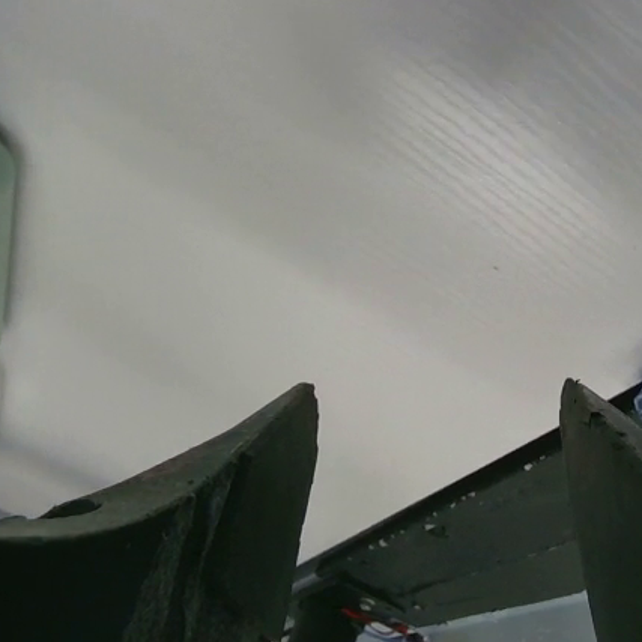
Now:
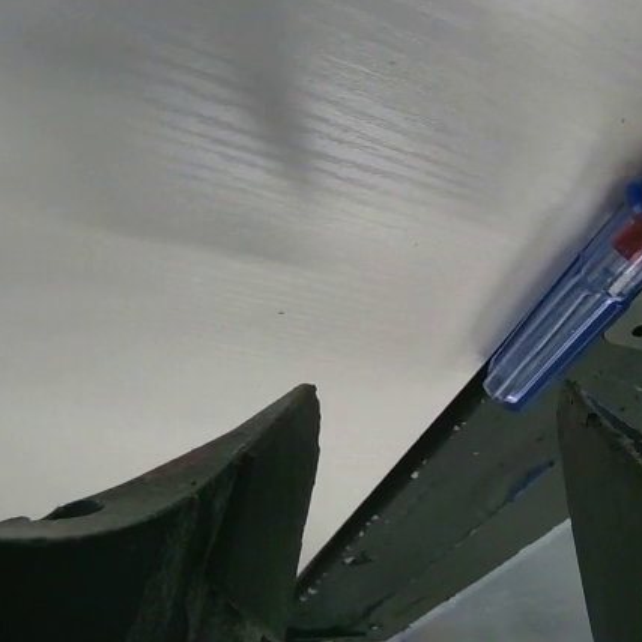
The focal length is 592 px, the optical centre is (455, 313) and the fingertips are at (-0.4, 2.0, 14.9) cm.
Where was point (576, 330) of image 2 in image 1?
out of view
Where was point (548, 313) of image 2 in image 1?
out of view
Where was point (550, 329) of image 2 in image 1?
out of view
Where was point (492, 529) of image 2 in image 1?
[569, 555]
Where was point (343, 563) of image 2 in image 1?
[423, 527]
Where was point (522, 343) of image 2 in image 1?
out of view
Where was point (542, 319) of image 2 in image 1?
out of view
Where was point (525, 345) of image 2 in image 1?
out of view
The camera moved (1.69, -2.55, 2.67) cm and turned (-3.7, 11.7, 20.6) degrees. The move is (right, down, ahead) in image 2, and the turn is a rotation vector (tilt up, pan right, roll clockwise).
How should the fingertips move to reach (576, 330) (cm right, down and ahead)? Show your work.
Same point in image 1: out of view, so can't triangulate
Depth by eye ≈ 18.6 cm
Right of the camera = (x − centre x) × depth / focal length = (576 − 455) × 18.6 / 592 = 3.8 cm
Down from the camera = (y − centre y) × depth / focal length = (330 − 313) × 18.6 / 592 = 0.5 cm
From the fingertips = (right, down, depth) − fingertips = (3.8, 0.5, 18.6) − (-0.4, 2.0, 14.9) = (4.2, -1.5, 3.7) cm
Between the fingers? no
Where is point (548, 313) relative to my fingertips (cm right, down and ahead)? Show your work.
Same point in image 1: out of view, so can't triangulate
Depth by eye ≈ 19.1 cm
Right of the camera = (x − centre x) × depth / focal length = (548 − 455) × 19.1 / 592 = 3.0 cm
Down from the camera = (y − centre y) × depth / focal length = (313 − 313) × 19.1 / 592 = 0.0 cm
From the fingertips = (right, down, depth) − fingertips = (3.0, 0.0, 19.1) − (-0.4, 2.0, 14.9) = (3.4, -2.0, 4.2) cm
Between the fingers? no
